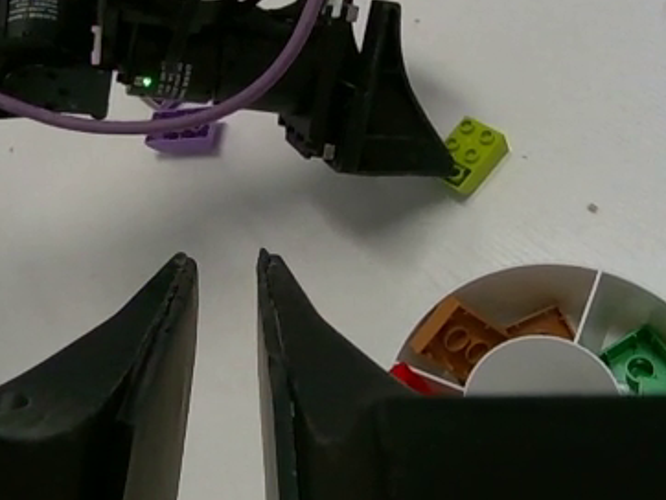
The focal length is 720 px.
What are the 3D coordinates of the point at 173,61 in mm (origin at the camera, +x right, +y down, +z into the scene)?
(-85, -100, 370)

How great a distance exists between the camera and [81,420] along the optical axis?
0.06m

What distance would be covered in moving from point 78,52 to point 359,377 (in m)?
0.32

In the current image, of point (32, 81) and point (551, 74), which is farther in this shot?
point (551, 74)

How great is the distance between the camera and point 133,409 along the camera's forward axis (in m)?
0.07

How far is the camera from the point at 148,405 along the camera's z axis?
0.08 m

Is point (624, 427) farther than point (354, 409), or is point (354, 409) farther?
point (354, 409)

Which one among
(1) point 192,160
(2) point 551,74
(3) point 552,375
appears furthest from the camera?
(1) point 192,160

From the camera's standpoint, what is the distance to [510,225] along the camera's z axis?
0.47 metres

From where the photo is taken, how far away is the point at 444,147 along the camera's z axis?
45.6 cm

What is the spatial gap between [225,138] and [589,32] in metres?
0.28

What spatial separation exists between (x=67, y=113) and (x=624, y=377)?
1.038 feet

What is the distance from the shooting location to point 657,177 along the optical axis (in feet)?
1.47

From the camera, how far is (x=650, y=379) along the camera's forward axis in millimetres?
362

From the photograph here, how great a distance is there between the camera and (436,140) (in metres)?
0.45

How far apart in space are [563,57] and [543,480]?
51.4 cm

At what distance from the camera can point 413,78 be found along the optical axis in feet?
1.78

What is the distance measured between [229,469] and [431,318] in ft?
0.62

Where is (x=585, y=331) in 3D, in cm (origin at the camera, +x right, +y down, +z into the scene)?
(11.4, 3.6, 34.3)

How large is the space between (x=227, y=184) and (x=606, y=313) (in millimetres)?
304

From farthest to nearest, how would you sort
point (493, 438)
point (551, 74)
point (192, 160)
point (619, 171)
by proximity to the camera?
1. point (192, 160)
2. point (551, 74)
3. point (619, 171)
4. point (493, 438)

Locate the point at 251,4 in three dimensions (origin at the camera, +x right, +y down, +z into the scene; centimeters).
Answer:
(-4.4, -13.2, 37.7)
